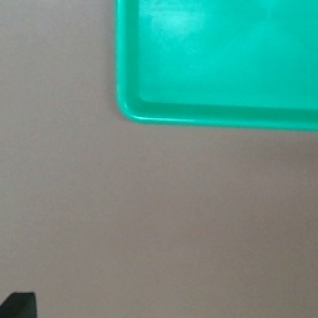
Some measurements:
**Please verify whether the lens is less than 100 centimeters from the green tray at pixel (278,8).**
yes

**Report the depth value at the surface at (63,204). Report lengths in centimetres. Tell me briefly.**
It's 63.9 centimeters away.

**From where this photo was taken, how far away is the surface at (201,286) in centimetres? Tell me briefly.**
I'd estimate 64.8 centimeters.

**Estimate the camera's range to the surface at (301,192). Report lengths in centimetres. Tell me briefly.**
I'd estimate 58.8 centimeters.

**Judging from the image, how far is the surface at (85,256) from the green tray at pixel (278,8) in centimetres? Tell me briefly.**
Looks like 39.4 centimeters.

**In the actual world, the surface at (63,168) is how far from the surface at (254,53) in centimetres? Tell me briefly.**
Estimated: 27.4 centimeters.

**I want to know how far the surface at (85,256) is from the camera. Report lengths in centimetres. Tell me briefly.**
65.7 centimeters from the camera.

**Find the depth of the surface at (197,170). Report lengths in centimetres. Tell me briefly.**
Depth: 59.9 centimeters.

